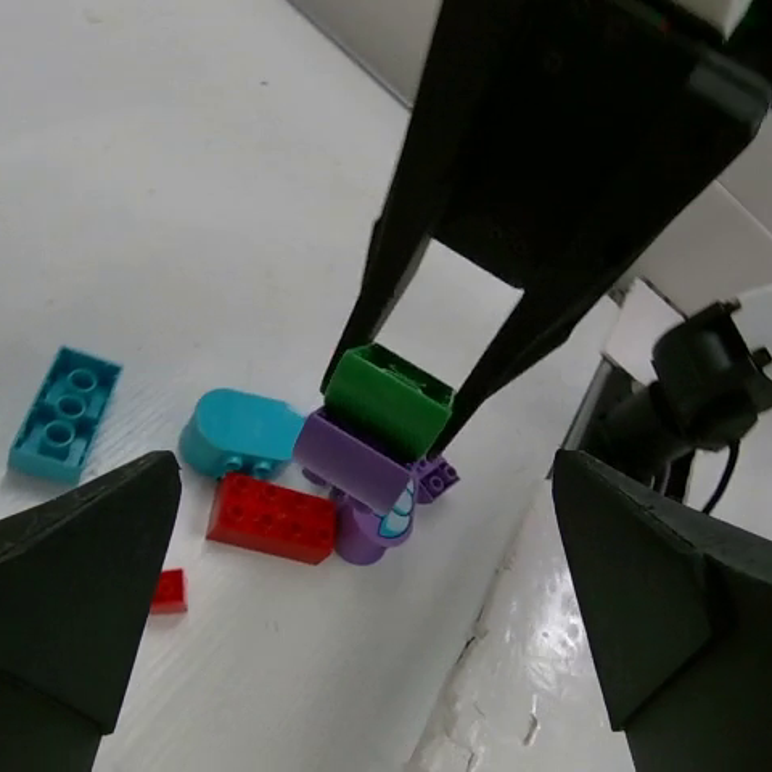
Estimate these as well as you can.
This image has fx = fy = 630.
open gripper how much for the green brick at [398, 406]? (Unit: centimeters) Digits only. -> 3.2
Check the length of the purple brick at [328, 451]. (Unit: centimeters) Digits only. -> 3.3
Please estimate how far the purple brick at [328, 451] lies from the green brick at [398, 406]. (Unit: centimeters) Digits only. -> 2.4
